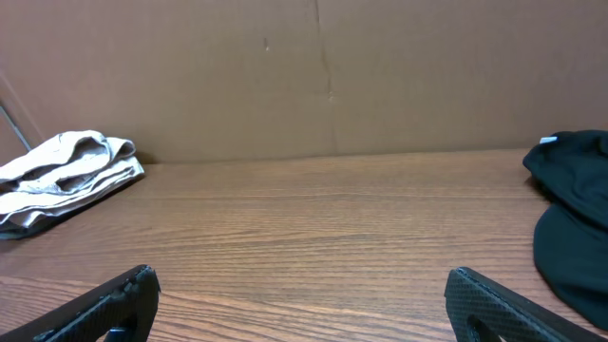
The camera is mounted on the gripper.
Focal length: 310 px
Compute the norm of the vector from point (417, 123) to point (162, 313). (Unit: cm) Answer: 50.3 cm
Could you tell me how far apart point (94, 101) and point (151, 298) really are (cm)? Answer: 79.7 cm
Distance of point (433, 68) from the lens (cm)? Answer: 51.8 cm
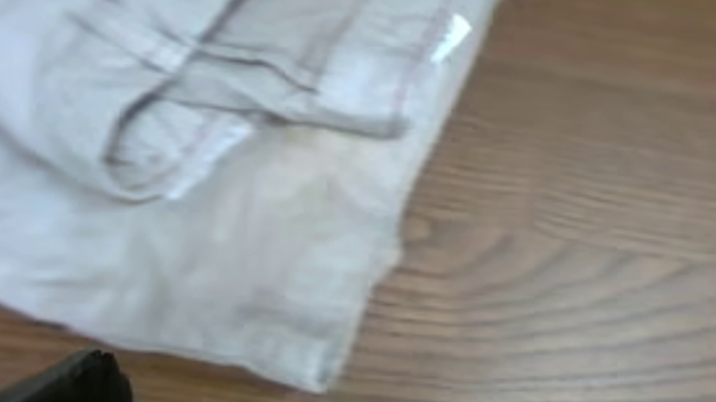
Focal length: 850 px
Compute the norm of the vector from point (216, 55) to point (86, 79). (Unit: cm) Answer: 4.8 cm
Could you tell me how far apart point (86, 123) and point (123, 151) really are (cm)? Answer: 2.4 cm
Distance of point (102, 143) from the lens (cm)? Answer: 34.0 cm
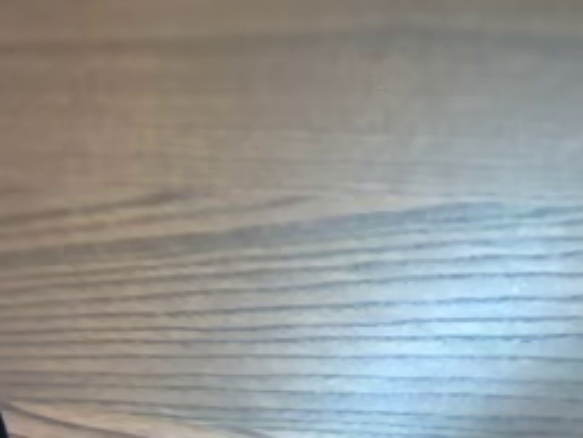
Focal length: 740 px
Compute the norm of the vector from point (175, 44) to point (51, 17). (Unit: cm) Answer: 8.9 cm
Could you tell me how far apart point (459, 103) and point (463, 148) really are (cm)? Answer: 2.5 cm
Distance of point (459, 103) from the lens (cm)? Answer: 38.3 cm
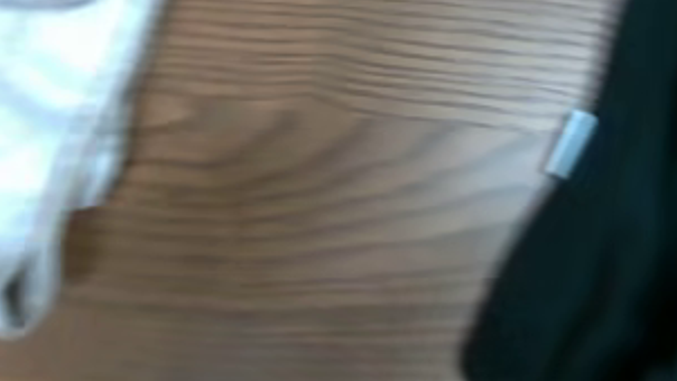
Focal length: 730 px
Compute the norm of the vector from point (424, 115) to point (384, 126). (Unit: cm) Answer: 1.6 cm
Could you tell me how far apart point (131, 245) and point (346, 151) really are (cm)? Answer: 9.5 cm
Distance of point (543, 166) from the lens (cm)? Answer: 27.8 cm
